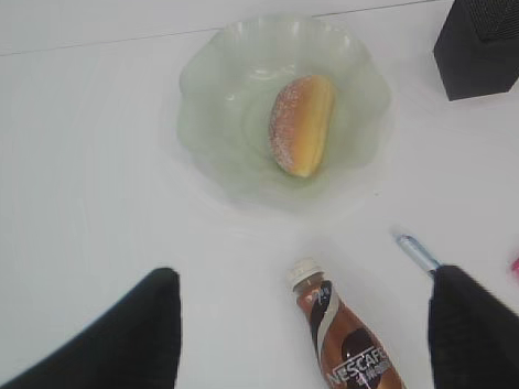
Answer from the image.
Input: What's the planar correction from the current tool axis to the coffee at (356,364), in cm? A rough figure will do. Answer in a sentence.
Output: It's 5 centimetres to the right and 25 centimetres down in the gripper's frame.
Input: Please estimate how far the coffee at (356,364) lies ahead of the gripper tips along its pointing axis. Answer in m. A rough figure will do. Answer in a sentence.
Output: In the gripper's forward direction, the gap from the tips to the coffee at (356,364) measures 0.26 metres.
